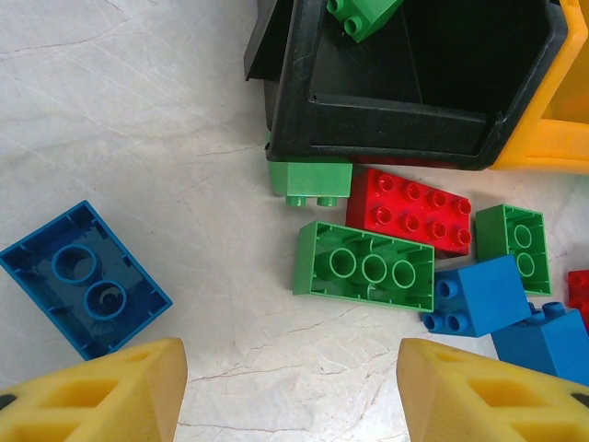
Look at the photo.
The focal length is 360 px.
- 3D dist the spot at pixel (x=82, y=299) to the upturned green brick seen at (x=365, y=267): 11.8 centimeters
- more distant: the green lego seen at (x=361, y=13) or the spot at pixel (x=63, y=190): the green lego seen at (x=361, y=13)
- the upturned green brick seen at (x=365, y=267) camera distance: 16.9 centimeters
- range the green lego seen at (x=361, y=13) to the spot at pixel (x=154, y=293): 17.7 centimeters
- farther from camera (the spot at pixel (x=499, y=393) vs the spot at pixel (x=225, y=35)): the spot at pixel (x=225, y=35)
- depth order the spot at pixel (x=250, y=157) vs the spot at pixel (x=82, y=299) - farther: the spot at pixel (x=250, y=157)
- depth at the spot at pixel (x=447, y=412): 6.6 centimeters
